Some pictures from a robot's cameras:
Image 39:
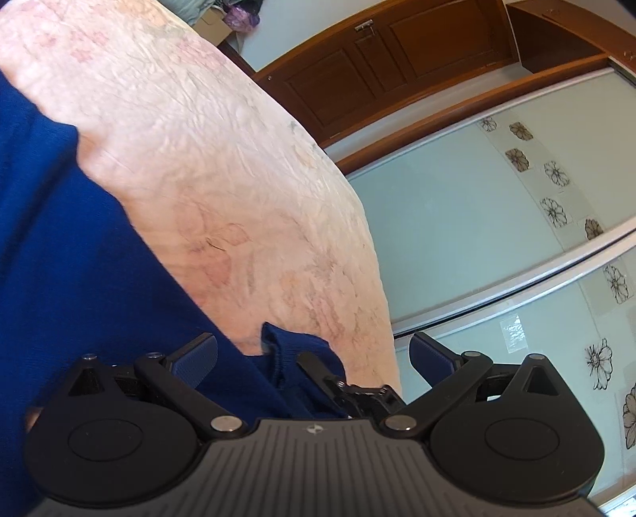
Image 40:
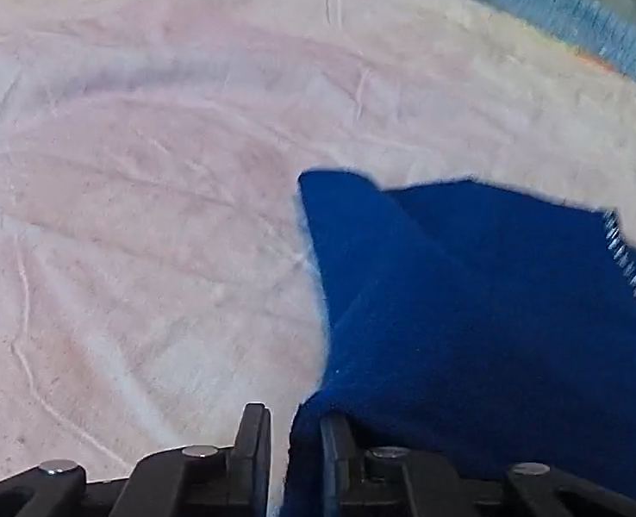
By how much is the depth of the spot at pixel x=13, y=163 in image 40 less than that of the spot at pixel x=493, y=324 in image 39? 54.1 cm
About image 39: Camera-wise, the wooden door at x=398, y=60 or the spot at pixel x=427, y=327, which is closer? the spot at pixel x=427, y=327
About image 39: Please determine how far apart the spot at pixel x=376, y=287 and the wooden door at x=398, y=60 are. approx. 200.3 cm
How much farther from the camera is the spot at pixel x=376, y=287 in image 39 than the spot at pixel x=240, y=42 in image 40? 21.6 cm
